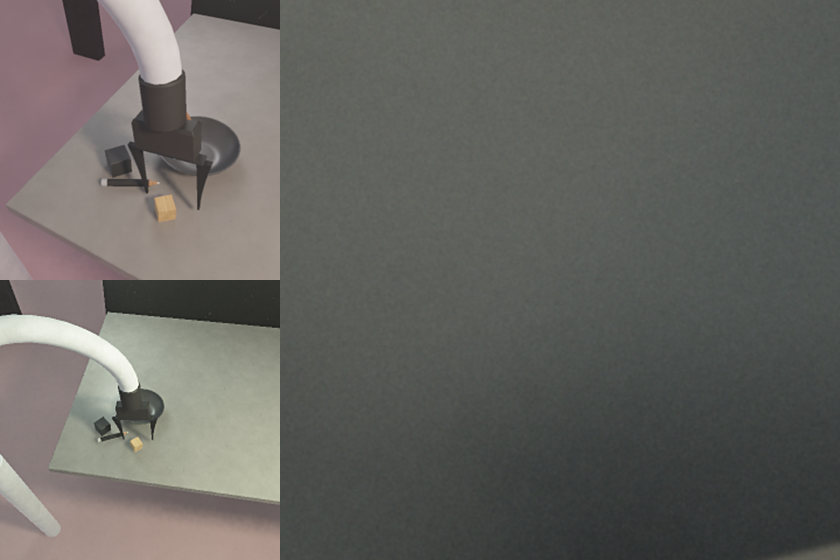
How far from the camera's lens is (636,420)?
5.3cm

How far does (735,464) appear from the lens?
5.2cm

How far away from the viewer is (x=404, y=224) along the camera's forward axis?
0.057 m

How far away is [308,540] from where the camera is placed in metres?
0.045

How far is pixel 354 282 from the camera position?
0.055 m

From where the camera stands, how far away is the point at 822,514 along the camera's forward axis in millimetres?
49

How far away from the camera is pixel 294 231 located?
0.054 m

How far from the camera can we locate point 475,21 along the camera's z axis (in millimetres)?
60
